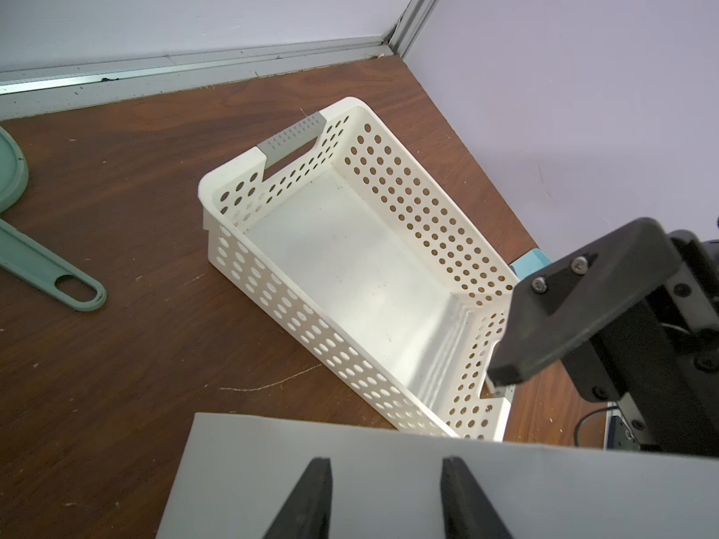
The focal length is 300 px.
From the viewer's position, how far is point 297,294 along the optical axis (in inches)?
8.43

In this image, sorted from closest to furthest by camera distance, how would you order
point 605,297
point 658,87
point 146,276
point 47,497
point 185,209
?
1. point 605,297
2. point 47,497
3. point 146,276
4. point 185,209
5. point 658,87

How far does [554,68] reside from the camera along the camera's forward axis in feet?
1.664

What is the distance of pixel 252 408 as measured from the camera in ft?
0.796

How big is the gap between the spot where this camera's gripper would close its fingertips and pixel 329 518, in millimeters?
25

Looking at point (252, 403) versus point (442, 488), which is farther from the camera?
point (252, 403)

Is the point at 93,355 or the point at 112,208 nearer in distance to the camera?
the point at 93,355

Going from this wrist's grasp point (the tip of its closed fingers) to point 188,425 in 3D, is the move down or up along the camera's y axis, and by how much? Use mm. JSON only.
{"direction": "down", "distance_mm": 48}

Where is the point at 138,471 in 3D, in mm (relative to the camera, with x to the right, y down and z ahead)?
(-142, 123, 200)

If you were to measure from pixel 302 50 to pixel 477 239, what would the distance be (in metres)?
0.354

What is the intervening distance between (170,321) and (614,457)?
27.4 centimetres

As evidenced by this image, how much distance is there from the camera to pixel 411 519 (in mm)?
84

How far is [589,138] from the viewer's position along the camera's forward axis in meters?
0.514

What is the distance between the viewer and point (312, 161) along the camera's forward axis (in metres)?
0.330

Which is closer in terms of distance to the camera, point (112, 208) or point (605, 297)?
point (605, 297)

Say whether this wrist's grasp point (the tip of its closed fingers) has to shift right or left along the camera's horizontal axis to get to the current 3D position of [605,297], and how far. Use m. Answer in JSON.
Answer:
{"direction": "right", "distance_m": 0.077}

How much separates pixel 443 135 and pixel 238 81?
35.1 cm

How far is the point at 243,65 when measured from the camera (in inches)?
15.50

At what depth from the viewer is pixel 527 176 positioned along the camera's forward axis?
599 millimetres

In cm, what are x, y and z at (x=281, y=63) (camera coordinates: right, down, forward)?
(-9.9, -25.1, 42.9)

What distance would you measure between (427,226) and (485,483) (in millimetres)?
315

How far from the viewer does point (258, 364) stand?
0.849 ft

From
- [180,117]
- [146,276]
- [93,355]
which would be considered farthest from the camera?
[180,117]

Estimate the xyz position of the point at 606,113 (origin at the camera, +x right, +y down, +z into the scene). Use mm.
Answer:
(414, -243, 488)

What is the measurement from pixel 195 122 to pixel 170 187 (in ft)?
0.264

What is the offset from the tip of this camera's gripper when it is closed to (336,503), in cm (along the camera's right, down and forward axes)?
(-1.7, 1.8, 1.0)

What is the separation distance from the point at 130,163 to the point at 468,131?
578mm
